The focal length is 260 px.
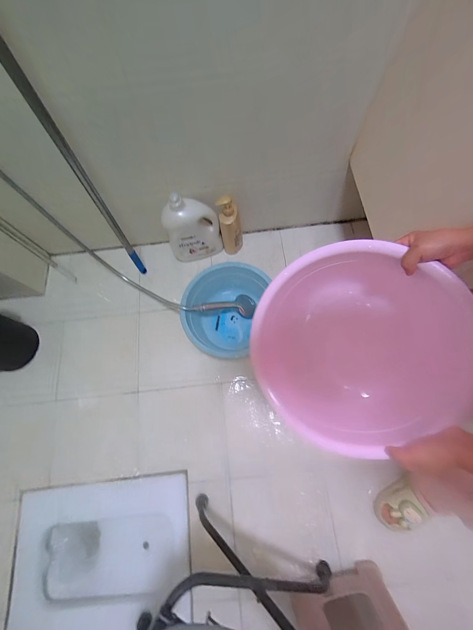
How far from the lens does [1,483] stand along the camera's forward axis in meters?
0.878

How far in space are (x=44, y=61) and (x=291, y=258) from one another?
0.943 meters

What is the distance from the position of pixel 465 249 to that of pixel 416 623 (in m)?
0.992

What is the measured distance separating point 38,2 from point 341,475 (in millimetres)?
1279

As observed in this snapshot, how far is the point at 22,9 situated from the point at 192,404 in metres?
0.975

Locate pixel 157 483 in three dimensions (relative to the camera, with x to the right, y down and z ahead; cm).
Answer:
(-27.0, 58.0, 88.8)

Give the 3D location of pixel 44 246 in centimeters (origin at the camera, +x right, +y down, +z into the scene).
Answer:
(-79.3, -28.3, 106.9)

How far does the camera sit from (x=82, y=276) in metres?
1.061

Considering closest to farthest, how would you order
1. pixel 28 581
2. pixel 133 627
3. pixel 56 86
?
pixel 56 86, pixel 133 627, pixel 28 581

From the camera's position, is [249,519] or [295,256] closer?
[249,519]

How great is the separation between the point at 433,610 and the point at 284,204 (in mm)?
1347

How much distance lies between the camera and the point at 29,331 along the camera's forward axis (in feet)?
3.339

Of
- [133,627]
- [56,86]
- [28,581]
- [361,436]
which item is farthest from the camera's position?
[28,581]

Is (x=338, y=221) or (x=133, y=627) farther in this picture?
(x=338, y=221)

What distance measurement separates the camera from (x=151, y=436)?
2.929 ft

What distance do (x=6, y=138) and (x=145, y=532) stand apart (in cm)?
123.6

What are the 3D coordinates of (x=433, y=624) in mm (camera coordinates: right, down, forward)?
(535, 842, 702)

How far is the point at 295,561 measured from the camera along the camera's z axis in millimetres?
760

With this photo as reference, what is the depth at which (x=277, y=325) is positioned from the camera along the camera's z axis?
2.012ft

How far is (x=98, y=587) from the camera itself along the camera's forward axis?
82.2cm

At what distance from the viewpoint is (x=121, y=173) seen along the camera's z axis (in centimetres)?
80.1

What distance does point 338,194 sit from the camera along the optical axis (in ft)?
3.362

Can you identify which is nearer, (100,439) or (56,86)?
(56,86)
